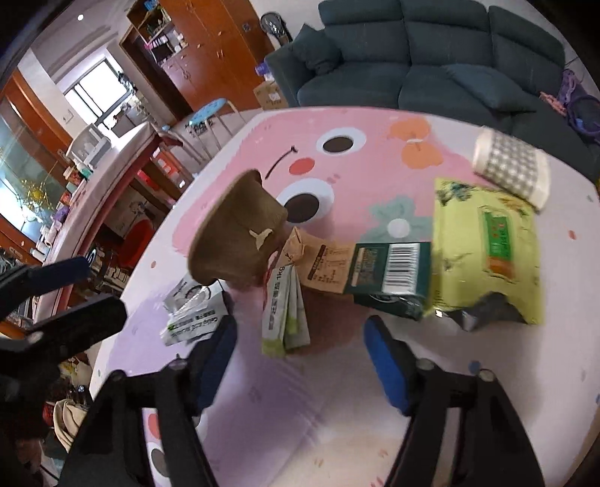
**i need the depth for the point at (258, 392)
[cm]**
16.6 centimeters

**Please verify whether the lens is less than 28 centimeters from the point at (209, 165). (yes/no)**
no

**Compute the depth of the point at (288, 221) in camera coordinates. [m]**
0.239 meters

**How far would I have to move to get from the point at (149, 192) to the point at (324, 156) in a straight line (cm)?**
165.7 centimeters

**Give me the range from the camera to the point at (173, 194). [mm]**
1133 millimeters

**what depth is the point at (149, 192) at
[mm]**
1394 millimeters

